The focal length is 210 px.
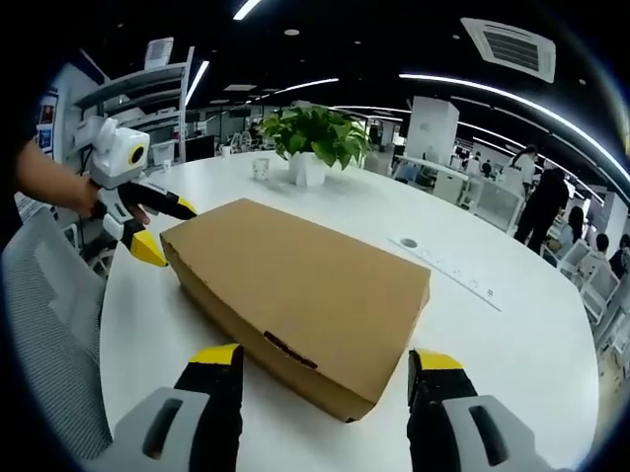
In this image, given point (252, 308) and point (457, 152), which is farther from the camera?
point (457, 152)

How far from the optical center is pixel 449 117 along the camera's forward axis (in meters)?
3.86

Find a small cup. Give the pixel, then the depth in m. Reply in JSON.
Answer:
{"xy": [261, 168], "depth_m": 0.779}

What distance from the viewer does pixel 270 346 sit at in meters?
0.12

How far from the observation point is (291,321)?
132mm

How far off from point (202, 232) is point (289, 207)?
0.33 metres

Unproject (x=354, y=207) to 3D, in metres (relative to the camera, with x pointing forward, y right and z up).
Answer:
(0.590, 0.114, 0.082)

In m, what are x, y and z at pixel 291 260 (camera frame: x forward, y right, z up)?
(0.190, -0.021, -0.022)

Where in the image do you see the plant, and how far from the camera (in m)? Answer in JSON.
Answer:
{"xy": [315, 137], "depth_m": 0.621}

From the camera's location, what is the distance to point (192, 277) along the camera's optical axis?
0.18 m

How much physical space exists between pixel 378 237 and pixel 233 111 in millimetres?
7213

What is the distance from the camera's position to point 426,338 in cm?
21.5

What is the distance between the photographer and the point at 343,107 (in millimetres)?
5709

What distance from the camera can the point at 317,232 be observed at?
235 millimetres

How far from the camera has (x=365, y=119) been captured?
5.60 m

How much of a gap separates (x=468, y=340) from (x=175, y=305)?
1.351 ft

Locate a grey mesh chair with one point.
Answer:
[48,336]

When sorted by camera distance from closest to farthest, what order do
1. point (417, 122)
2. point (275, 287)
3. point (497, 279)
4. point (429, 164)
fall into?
point (275, 287) → point (497, 279) → point (429, 164) → point (417, 122)

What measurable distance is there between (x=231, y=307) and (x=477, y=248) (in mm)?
605

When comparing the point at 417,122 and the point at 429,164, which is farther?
the point at 417,122
